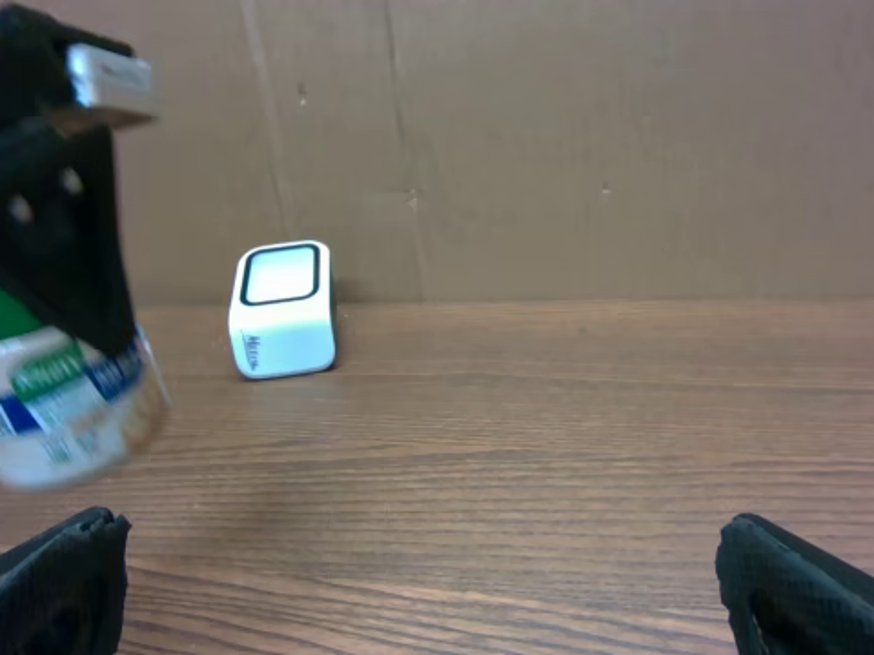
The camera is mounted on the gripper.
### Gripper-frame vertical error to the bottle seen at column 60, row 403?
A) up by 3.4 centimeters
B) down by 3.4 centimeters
B)

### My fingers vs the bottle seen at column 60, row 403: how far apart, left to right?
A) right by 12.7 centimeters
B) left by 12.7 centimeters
B)

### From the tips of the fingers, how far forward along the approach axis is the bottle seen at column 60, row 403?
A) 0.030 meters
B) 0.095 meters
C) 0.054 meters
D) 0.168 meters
B)

